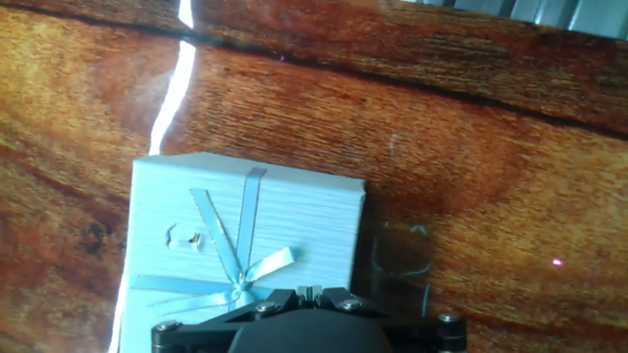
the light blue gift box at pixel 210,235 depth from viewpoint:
12 inches
